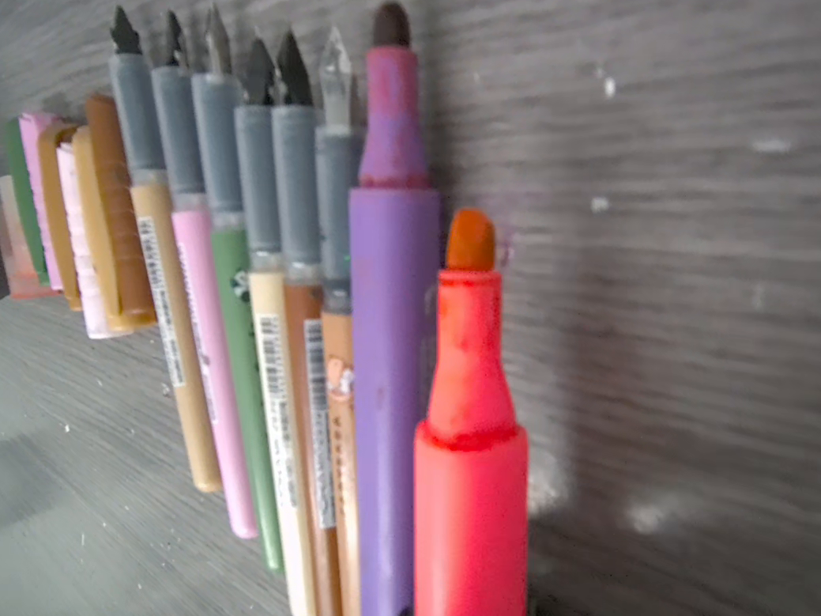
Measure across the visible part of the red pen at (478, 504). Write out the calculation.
Actual span: about 1.5 cm
Edge pixels: (415, 504), (526, 504)
Apparent span = 526 - 415 = 111 px
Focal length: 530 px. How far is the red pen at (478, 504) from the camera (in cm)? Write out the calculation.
Distance from the camera = focal length * actual span / apparent span = 530 * 1.5 / 111 = 7.2 cm
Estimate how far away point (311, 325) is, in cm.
10.4
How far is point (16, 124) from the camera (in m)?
0.182
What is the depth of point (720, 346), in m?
0.068
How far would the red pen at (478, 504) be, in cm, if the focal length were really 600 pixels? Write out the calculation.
Distance from the camera = focal length * actual span / apparent span = 600 * 1.5 / 111 = 8.1 cm
